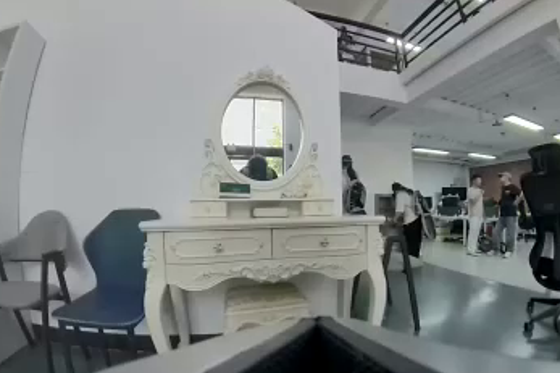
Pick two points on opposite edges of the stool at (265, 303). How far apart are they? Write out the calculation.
Actual span ≈ 32.7 cm
Opposite edges: (226, 311), (302, 296)
Span in pixels = √((302 − 226)² + (311 − 296)²) = 77 px
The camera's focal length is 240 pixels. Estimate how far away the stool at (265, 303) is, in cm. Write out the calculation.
Distance = focal length × actual span / span in pixels = 240 × 32.7 / 77 = 101.9 cm
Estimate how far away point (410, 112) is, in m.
3.785
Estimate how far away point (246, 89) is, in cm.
124.8
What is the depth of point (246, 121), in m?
1.267
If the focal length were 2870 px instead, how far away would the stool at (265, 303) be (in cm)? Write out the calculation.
Distance = focal length × actual span / span in pixels = 2870 × 32.7 / 77 = 1218.8 cm
